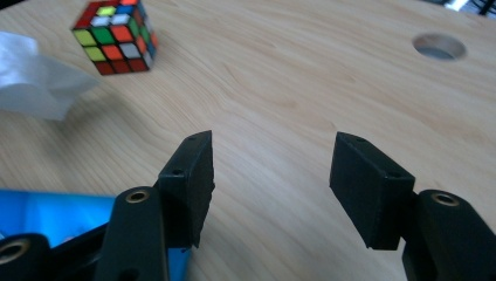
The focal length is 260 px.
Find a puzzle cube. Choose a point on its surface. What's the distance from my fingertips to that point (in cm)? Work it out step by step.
Where the fingertips would meet: at (267, 155), depth ≈ 11.2 cm
Puzzle cube: at (112, 32), depth ≈ 23.9 cm
Forward = object depth - fingertip depth = 23.9 - 11.2 = 12.7 cm
Right of the fingertips ≈ -13.7 cm
Down from the fingertips ≈ -10.9 cm
Straight-line distance = √(forward² + right² + down²) = √(12.7² + (-13.7)² + (-10.9)²) = 21.6 cm
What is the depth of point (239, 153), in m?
0.206
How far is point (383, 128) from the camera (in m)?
0.210
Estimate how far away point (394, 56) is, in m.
0.264
